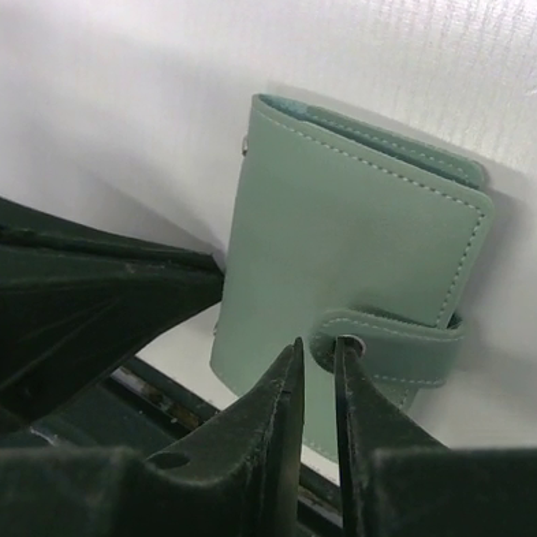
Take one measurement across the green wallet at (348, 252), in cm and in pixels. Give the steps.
Real size ≈ 10.0 cm
Opposite edges: (304, 431), (379, 129)
Size in the image = √((379 − 304)² + (431 − 129)²) = 311 px
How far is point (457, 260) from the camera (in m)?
0.14
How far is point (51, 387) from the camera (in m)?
0.18
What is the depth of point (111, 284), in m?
0.17
